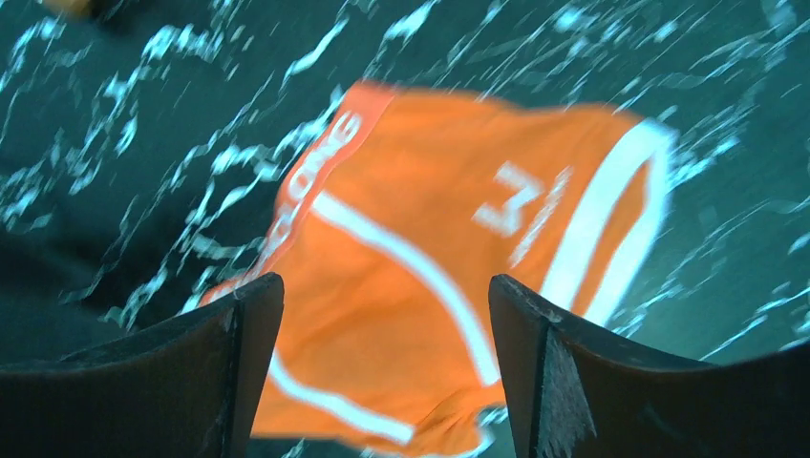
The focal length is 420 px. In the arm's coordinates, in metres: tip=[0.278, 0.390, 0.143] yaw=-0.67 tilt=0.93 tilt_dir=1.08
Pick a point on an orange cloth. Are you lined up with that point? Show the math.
Orange cloth: pixel (451, 190)
Going straight down, the gripper lands at: (431, 267)
Error right in the image ≈ 0.013 m
Error up in the image ≈ 0.048 m
Image right, in the arm's axes = (cos(yaw), sin(yaw)) = (cos(-0.67), sin(-0.67)) = (0.784, -0.621)
Image up, in the arm's axes = (-sin(yaw), cos(yaw)) = (0.621, 0.784)
Move = error right * image right + error up * image up = 0.013 * (0.784, -0.621) + 0.048 * (0.621, 0.784) = (0.040, 0.030) m
New position = tip + move = (0.278, 0.390) + (0.040, 0.030) = (0.318, 0.420) m
Length of the move = sqrt(0.040^2 + 0.030^2) = 0.050 m
Lined up (within 0.02 m)? 0.050 >= 0.02, so no
